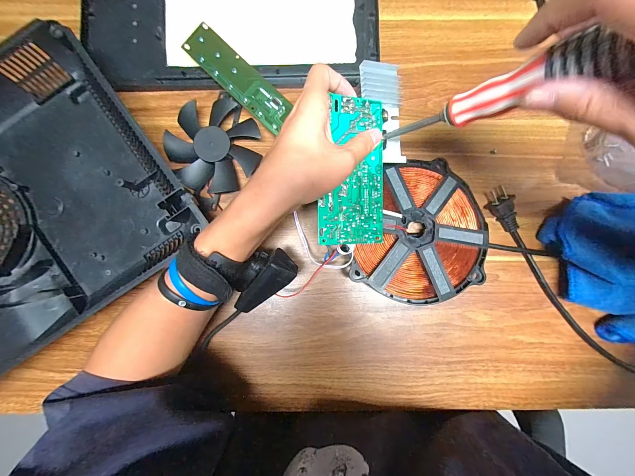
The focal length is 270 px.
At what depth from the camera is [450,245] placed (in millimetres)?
304

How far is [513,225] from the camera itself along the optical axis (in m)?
0.310

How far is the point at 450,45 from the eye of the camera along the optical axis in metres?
0.333

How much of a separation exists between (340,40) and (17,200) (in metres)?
0.415

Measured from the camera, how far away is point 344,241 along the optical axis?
269 millimetres

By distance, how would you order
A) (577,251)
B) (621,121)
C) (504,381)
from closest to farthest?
(621,121), (577,251), (504,381)

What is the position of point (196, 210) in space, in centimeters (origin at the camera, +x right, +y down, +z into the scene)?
(-12.0, -2.7, 26.6)

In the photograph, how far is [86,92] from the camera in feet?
1.005

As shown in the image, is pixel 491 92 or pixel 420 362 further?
pixel 420 362

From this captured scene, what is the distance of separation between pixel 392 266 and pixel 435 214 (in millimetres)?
77

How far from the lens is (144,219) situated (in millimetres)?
301

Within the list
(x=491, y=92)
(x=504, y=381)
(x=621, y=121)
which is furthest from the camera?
(x=504, y=381)

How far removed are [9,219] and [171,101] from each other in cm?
22.8

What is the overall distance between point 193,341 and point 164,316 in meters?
0.042

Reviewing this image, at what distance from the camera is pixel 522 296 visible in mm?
315

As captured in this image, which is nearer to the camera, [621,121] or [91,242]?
[621,121]

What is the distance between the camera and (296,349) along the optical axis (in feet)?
1.022

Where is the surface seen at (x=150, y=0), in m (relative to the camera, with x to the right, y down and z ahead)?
(-0.204, -0.290, 0.327)

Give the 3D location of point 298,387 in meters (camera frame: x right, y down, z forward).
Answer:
(-0.021, 0.173, 0.310)

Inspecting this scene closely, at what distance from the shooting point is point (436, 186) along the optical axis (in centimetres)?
30.9

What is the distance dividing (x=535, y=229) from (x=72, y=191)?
538 mm

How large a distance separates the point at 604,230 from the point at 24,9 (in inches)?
27.69
